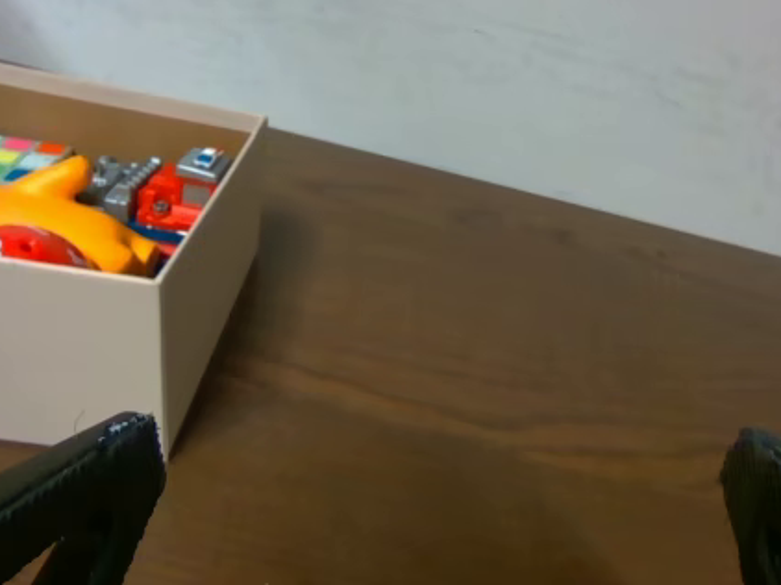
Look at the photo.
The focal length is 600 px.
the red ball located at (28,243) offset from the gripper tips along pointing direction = 6 inches.
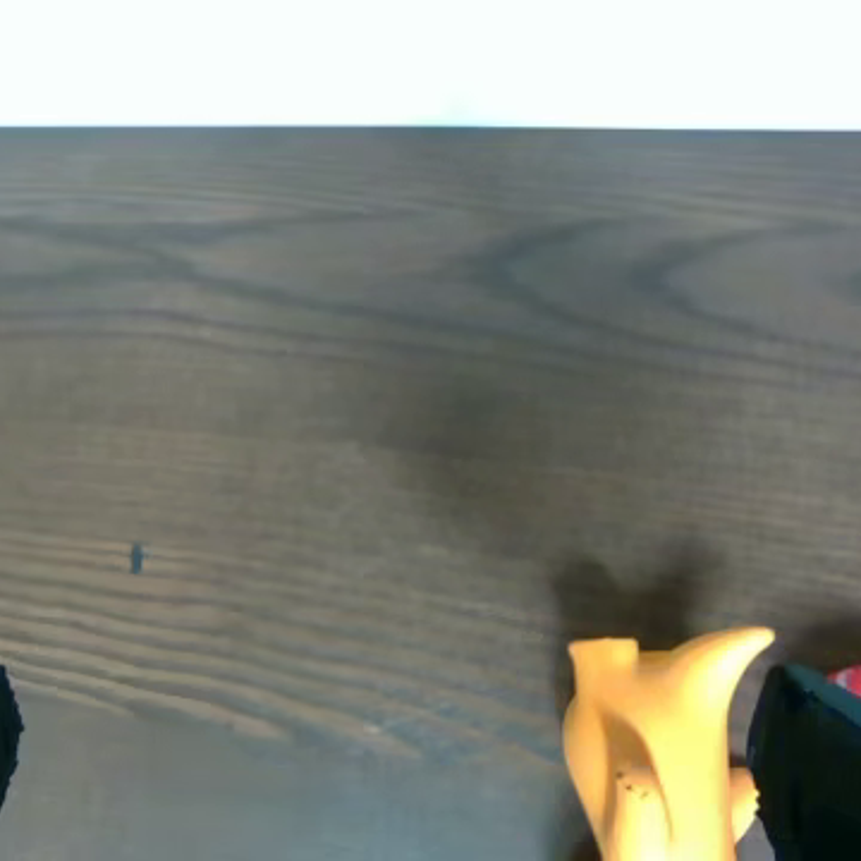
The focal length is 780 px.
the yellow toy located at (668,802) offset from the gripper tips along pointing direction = 4 inches.
